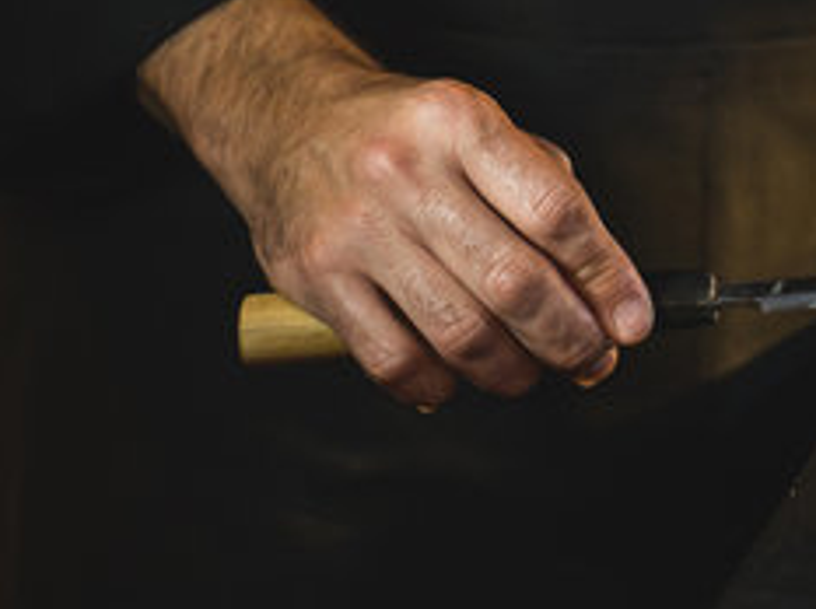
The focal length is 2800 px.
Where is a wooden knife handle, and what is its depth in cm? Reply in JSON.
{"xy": [323, 344], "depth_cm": 79.0}
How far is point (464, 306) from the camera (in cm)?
78.0
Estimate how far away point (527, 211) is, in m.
0.769
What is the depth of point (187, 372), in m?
0.962
